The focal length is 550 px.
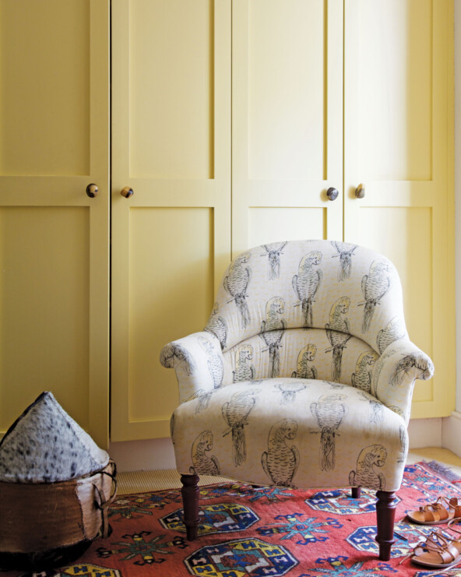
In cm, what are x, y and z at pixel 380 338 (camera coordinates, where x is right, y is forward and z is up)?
(48, 175, -16)

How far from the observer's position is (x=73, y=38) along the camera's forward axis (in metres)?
2.07

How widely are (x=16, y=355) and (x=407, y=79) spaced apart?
6.52 feet

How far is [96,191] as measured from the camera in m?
2.07

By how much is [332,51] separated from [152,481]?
6.13ft

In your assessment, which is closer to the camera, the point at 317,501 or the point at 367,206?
the point at 317,501

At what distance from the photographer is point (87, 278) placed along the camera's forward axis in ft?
6.91

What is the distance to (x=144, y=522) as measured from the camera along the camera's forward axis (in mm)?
1695

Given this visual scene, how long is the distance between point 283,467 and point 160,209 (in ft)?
3.73

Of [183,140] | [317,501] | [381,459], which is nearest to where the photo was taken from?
[381,459]

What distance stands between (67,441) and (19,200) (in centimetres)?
98

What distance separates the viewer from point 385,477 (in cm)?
140

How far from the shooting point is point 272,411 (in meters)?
1.47

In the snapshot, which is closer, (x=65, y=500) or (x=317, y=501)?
(x=65, y=500)

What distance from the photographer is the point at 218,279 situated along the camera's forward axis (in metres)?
2.22

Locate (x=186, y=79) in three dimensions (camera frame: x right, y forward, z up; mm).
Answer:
(-174, 2170, 825)

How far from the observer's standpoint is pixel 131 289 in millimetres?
2152

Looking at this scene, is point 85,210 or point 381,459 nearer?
point 381,459

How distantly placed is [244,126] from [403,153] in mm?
725

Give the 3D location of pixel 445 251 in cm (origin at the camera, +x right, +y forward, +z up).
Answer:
(95, 243, 16)

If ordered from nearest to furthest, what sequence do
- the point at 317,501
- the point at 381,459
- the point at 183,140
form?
the point at 381,459
the point at 317,501
the point at 183,140

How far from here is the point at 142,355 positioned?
2.17m

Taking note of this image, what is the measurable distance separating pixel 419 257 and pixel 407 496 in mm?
1029
